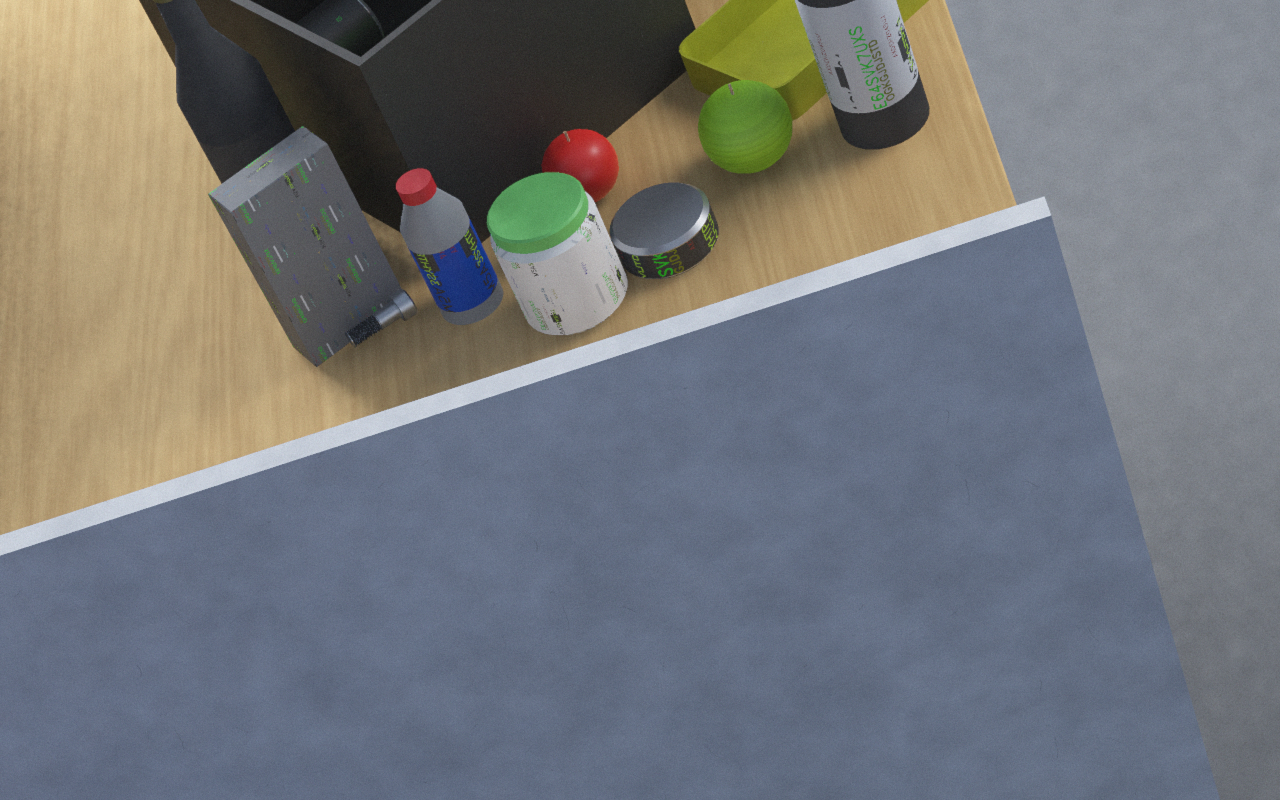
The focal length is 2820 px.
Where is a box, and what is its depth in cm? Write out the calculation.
Pixel: (306, 243)
Edge pixels: (254, 277), (364, 216)
Apparent span = sqrt((364 - 254)**2 + (277 - 216)**2) = 126 px
Real span ~ 10.3 cm
Distance = focal length * real span / apparent span = 2820 * 10.3 / 126 = 230.5 cm
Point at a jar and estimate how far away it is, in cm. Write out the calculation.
Pixel: (556, 254)
Edge pixels: (521, 179), (592, 327)
Apparent span = sqrt((592 - 521)**2 + (327 - 179)**2) = 164 px
Real span ~ 13.1 cm
Distance = focal length * real span / apparent span = 2820 * 13.1 / 164 = 225.3 cm
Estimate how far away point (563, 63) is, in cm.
237.1
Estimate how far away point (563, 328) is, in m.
2.26
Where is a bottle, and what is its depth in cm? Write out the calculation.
Pixel: (447, 250)
Edge pixels: (414, 260), (474, 230)
Apparent span = sqrt((474 - 414)**2 + (260 - 230)**2) = 67 px
Real span ~ 5.4 cm
Distance = focal length * real span / apparent span = 2820 * 5.4 / 67 = 227.3 cm
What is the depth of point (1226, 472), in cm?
302.2
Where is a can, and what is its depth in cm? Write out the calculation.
Pixel: (664, 230)
Edge pixels: (616, 250), (712, 211)
Apparent span = sqrt((712 - 616)**2 + (250 - 211)**2) = 104 px
Real span ~ 8.3 cm
Distance = focal length * real span / apparent span = 2820 * 8.3 / 104 = 225.1 cm
